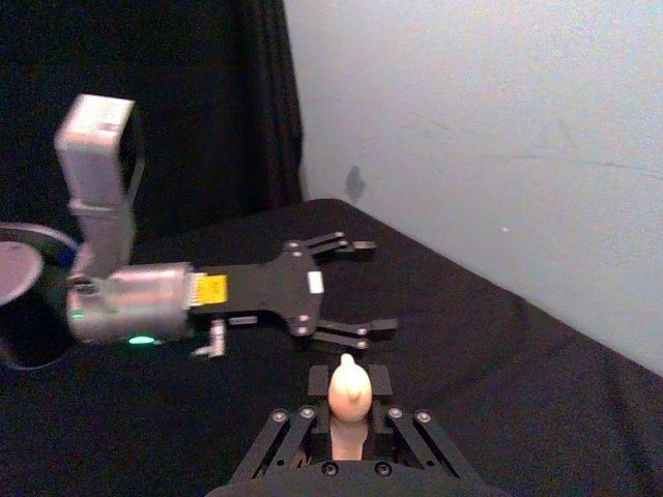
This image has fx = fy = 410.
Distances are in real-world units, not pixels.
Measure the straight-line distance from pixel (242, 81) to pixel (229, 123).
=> Around 90 mm.
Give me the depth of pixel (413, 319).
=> I'd estimate 470 mm.
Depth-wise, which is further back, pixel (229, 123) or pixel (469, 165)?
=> Pixel (229, 123), I'd say.
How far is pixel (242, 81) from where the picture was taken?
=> Somewhere near 835 mm.
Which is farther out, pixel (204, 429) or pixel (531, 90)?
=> Pixel (531, 90) is more distant.
